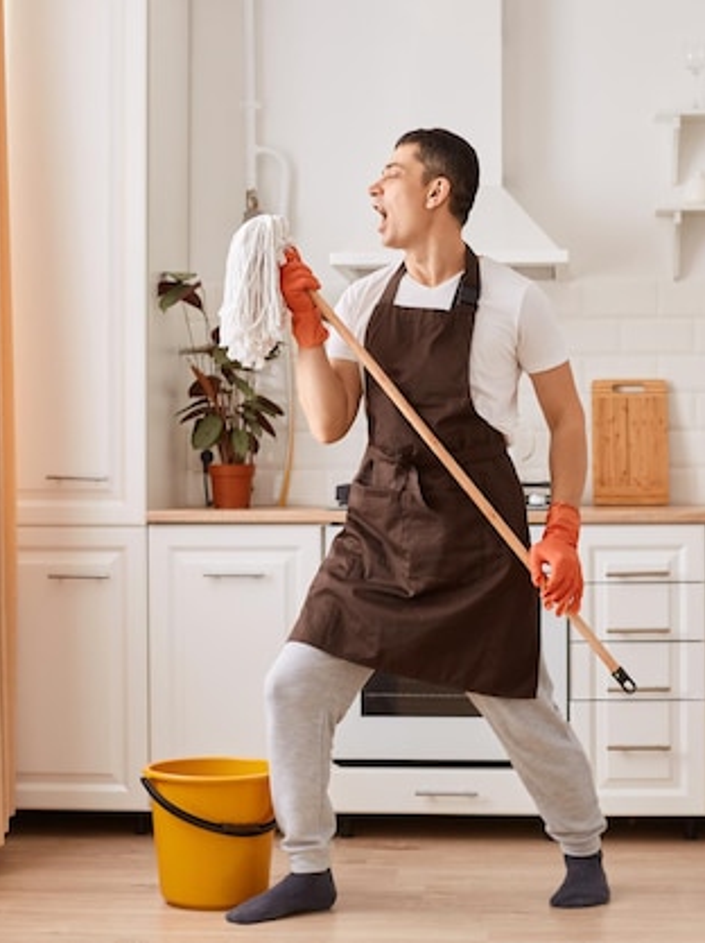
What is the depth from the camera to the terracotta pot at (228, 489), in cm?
450.0
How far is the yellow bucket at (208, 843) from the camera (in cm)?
353.7
